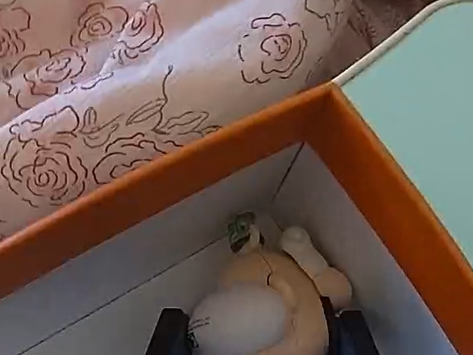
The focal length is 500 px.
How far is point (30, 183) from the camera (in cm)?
17.3
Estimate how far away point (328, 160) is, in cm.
10.1
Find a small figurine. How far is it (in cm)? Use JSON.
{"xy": [259, 332], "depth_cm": 10.2}
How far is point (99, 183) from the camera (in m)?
0.18
